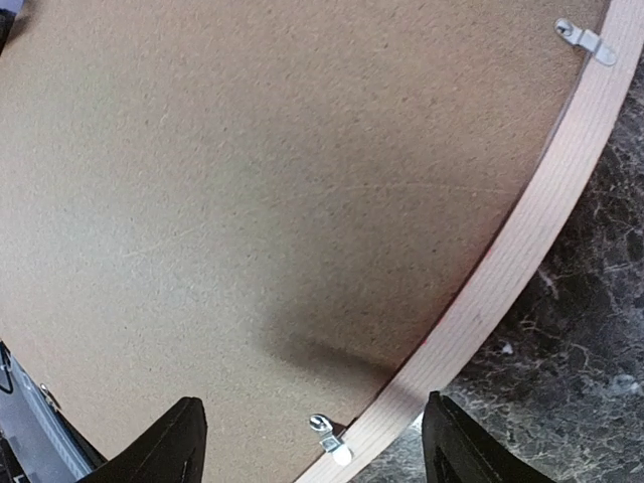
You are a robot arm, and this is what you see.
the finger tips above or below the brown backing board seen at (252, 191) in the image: below
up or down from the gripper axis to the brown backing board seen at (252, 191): up
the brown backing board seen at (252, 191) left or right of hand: left
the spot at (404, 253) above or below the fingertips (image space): above
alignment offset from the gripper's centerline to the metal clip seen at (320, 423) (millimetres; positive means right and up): (2, -27)
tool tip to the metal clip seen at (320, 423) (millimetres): 32
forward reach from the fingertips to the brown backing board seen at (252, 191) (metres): 0.053
